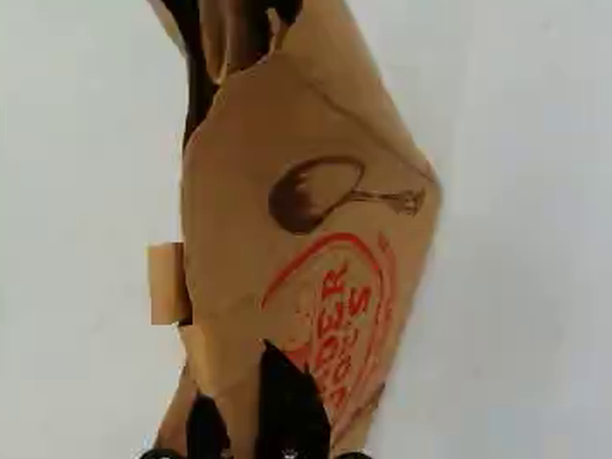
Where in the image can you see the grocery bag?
(294, 208)

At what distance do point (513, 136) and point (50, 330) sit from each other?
21.68 inches

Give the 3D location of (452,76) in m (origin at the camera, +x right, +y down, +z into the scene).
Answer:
(0.142, -0.148, 0.449)

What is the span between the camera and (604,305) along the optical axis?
0.440m

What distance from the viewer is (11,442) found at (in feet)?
1.479

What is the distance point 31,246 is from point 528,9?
58.1 centimetres

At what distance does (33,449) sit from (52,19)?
51.4cm

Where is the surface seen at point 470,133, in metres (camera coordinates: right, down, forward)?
(0.160, -0.093, 0.447)

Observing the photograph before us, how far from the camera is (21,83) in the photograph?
0.457 metres

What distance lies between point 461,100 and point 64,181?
43.5 centimetres

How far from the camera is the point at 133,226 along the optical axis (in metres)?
0.452

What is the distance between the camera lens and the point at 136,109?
0.454 m

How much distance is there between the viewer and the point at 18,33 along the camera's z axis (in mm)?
458

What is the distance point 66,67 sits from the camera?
456 millimetres

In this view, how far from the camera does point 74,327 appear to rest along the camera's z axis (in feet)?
1.480
